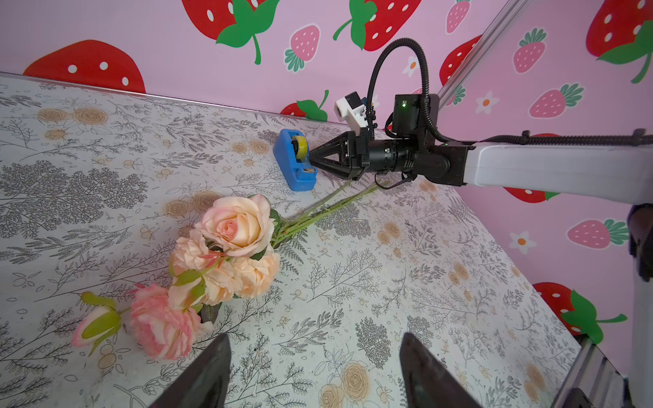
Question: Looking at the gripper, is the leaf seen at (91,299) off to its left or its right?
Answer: Left

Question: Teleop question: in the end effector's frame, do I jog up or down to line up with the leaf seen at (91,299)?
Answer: Down

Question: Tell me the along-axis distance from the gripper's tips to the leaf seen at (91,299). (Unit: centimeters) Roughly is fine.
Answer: 10 centimeters

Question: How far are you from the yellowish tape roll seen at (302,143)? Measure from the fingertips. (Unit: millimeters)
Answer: 374 millimeters

